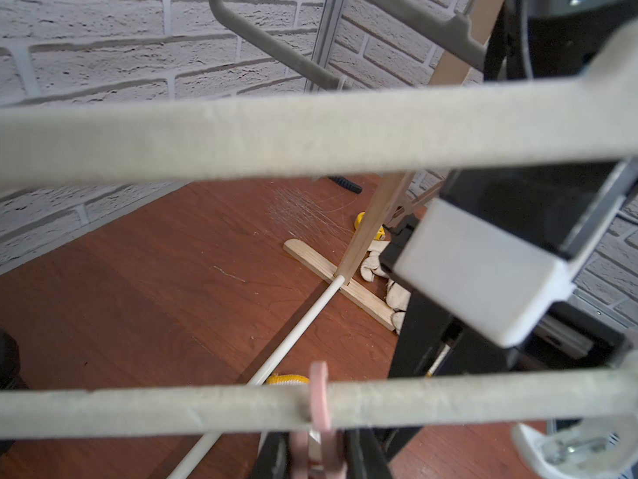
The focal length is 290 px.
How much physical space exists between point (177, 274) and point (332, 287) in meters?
0.23

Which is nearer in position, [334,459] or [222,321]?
[334,459]

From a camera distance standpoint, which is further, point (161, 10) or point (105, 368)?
point (161, 10)

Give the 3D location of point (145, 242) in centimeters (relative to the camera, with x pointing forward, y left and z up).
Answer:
(43.6, 25.7, -0.6)

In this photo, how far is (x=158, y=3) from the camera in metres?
0.40

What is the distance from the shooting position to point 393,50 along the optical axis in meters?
0.68

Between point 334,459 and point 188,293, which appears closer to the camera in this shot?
point 334,459

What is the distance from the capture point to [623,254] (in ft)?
2.05

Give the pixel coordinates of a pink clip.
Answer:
[319, 397]

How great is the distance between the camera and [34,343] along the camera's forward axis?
0.32m

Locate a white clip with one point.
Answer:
(580, 445)

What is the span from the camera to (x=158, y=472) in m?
0.28

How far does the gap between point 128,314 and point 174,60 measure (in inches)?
13.56

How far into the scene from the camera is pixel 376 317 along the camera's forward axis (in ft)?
1.53

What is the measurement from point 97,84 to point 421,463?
1.959ft

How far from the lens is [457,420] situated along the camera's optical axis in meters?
0.08

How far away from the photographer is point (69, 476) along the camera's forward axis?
25.6cm

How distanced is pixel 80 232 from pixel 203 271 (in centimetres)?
18.2

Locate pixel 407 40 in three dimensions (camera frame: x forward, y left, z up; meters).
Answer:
(0.660, -0.193, 0.403)
